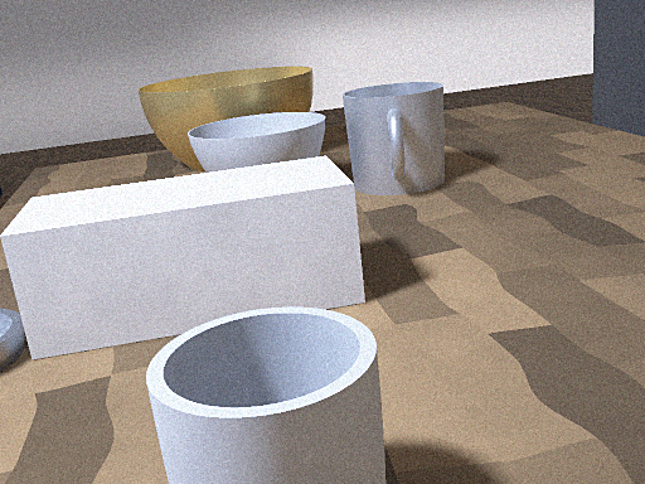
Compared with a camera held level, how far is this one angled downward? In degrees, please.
18

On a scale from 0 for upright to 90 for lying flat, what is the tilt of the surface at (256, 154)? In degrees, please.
16

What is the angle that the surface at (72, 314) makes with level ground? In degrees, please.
90

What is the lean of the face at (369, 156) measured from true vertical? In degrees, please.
2

